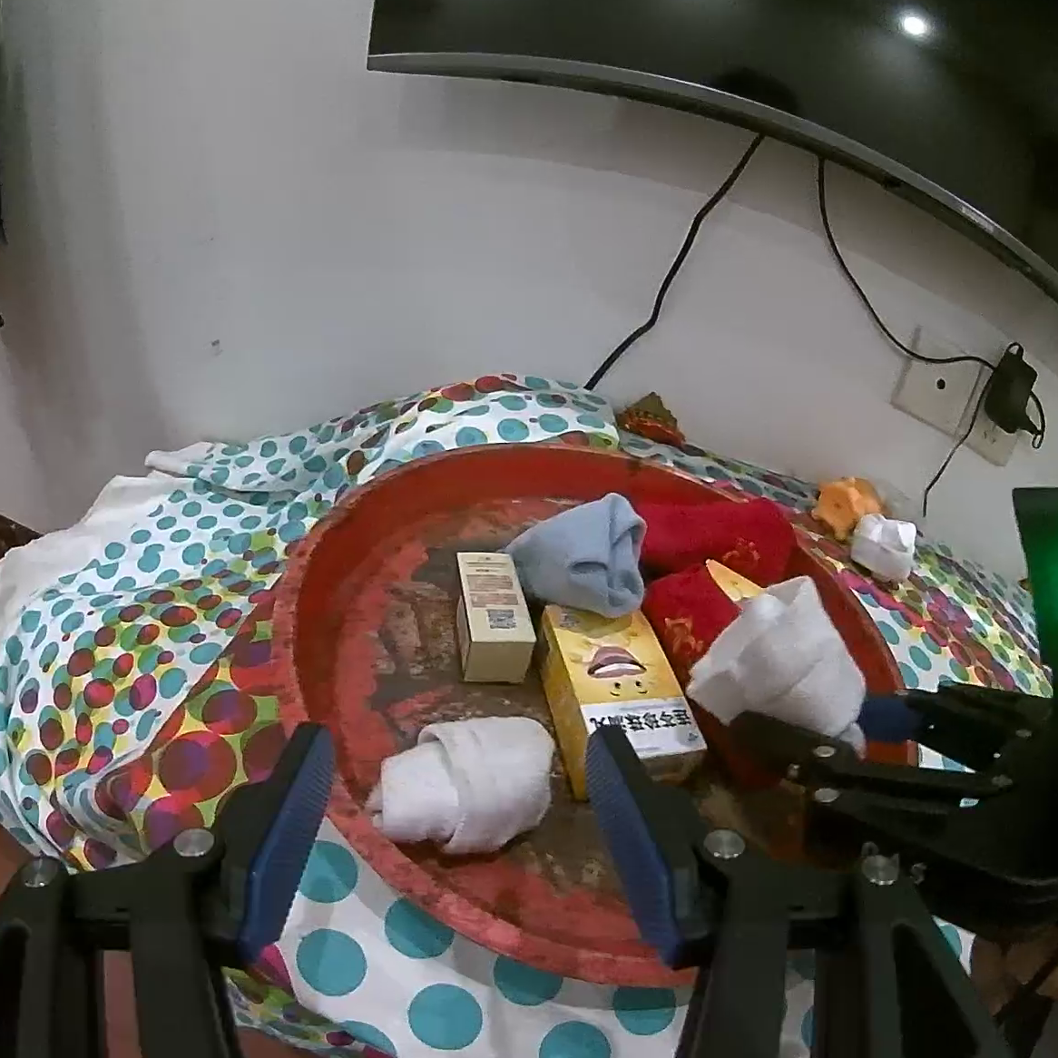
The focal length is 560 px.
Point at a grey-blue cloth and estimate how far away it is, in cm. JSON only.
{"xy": [590, 552], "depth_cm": 22.6}
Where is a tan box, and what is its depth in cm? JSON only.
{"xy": [490, 615], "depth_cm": 24.7}
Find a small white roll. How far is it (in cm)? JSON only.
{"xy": [467, 788], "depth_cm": 17.6}
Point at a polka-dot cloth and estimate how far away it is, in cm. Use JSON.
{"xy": [132, 592], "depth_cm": 41.2}
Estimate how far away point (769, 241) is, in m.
0.356
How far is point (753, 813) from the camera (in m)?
0.211
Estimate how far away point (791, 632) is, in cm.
16.7
